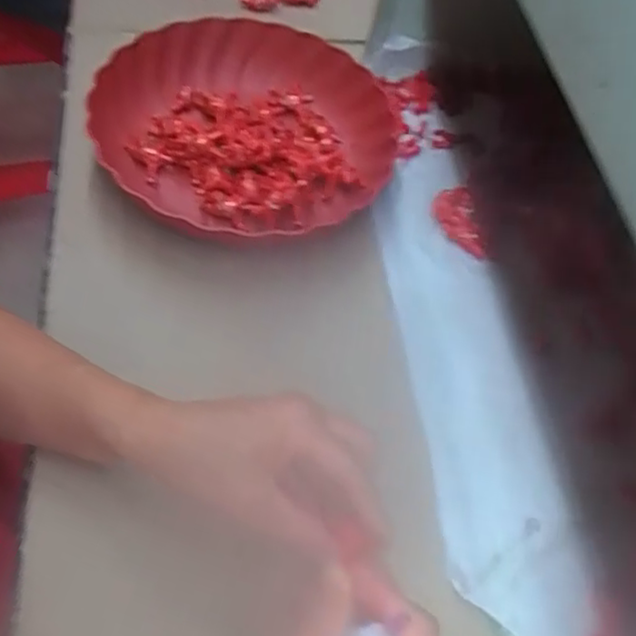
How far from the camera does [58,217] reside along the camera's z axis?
50.8 cm

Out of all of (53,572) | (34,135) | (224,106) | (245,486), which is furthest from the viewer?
(34,135)

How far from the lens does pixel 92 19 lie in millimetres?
632

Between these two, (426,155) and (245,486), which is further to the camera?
(426,155)

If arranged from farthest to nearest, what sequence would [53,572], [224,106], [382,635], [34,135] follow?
[34,135] > [224,106] > [53,572] > [382,635]

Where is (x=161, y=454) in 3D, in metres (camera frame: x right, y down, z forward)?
(-0.076, 0.067, 0.327)

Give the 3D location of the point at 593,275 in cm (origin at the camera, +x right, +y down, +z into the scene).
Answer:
(21.1, -3.2, 51.4)

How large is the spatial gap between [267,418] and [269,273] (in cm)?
19.9

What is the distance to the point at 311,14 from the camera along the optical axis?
698 millimetres

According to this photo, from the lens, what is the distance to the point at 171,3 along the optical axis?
0.667 metres

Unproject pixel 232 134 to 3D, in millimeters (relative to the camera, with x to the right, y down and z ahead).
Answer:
(-69, -147, 539)

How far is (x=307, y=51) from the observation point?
0.601 m

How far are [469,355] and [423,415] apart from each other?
0.184 ft

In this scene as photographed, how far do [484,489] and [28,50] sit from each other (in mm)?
1073

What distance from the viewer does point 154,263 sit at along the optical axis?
51.2 centimetres

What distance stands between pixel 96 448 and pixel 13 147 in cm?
136.2

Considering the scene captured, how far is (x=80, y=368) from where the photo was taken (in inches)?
14.63

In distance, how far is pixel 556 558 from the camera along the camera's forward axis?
0.412m

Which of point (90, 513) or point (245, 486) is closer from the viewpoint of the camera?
point (245, 486)

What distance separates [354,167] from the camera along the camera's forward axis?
556mm

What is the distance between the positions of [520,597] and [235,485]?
19.6cm

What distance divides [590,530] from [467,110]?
14.95 inches

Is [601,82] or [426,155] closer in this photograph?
[601,82]
